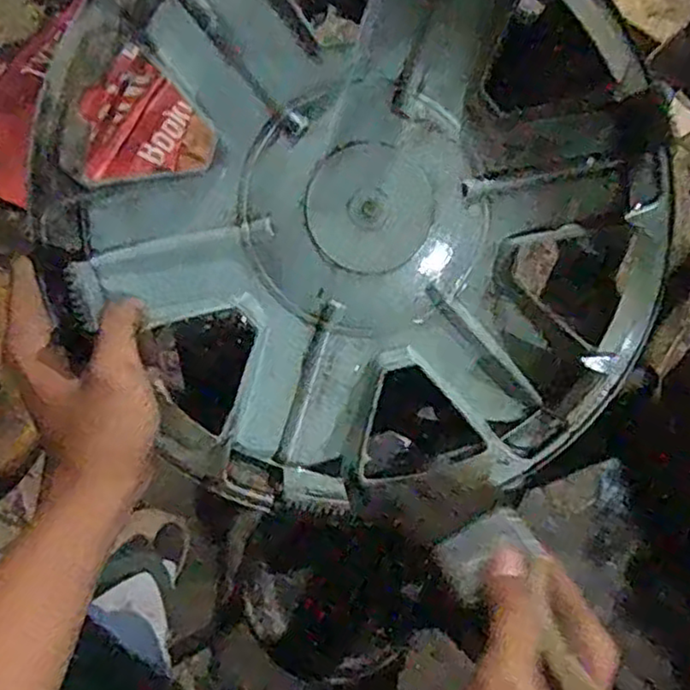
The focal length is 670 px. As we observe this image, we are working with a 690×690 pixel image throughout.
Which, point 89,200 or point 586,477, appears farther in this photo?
point 586,477

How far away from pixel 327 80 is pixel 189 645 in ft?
2.030

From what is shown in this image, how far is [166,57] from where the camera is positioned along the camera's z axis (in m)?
0.357

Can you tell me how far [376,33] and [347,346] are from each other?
0.593 feet

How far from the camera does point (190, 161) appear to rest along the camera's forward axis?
0.373 metres

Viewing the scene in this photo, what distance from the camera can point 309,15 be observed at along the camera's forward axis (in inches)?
14.52

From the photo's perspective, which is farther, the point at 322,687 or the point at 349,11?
the point at 322,687

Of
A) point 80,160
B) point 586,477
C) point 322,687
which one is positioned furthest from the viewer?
point 586,477

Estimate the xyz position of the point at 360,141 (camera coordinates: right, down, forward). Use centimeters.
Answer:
(0.9, -11.7, 38.0)

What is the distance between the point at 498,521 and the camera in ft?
1.154

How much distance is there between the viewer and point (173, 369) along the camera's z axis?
375 millimetres

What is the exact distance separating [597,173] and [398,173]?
0.120 meters

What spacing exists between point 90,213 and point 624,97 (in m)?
0.306

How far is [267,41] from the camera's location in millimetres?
368

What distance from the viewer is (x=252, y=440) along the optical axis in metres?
0.391

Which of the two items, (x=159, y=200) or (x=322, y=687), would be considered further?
(x=322, y=687)

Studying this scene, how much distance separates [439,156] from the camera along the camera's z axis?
0.387 m

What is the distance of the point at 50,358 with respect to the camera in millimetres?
342

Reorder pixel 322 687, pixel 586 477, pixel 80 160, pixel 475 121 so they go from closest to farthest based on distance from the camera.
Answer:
pixel 80 160
pixel 475 121
pixel 322 687
pixel 586 477

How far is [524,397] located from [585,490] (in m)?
0.468

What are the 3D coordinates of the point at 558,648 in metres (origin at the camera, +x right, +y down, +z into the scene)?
(0.093, 0.131, 0.298)

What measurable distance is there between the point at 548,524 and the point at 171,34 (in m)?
0.677

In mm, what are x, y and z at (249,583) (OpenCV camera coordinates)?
(-107, 265, 769)
